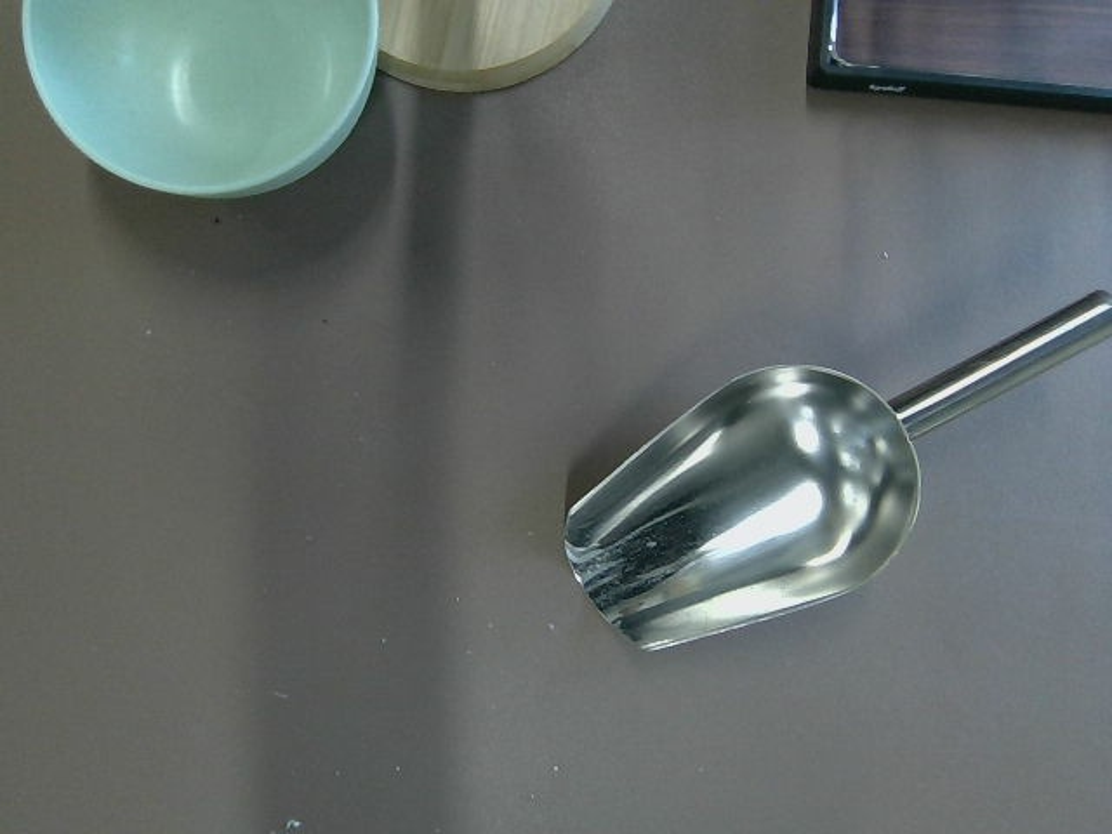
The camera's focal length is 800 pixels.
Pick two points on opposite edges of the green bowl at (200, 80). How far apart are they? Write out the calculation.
True size: about 12.2 cm
Opposite edges: (40, 99), (367, 99)
Size in pixels = 367 - 40 = 327 px
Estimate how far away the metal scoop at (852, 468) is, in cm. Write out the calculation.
True size: about 8.3 cm
Opposite edges: (819, 367), (884, 563)
Size in pixels = sqrt((884 - 819)^2 + (563 - 367)^2) = 206 px
Depth = focal length * true size / size in pixels = 800 * 8.3 / 206 = 32.2 cm
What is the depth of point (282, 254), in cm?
35.8
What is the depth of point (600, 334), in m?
0.360
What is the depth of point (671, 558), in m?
0.340
